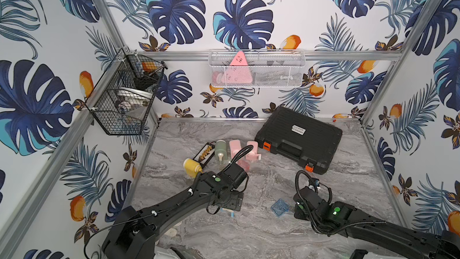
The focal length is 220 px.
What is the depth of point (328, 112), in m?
1.261
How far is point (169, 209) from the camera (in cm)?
48.3
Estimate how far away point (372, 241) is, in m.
0.529
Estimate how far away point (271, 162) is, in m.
1.063
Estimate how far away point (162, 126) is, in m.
1.218
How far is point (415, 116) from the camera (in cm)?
88.8
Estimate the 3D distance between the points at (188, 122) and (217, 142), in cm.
28.7
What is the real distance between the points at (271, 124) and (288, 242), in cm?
55.9
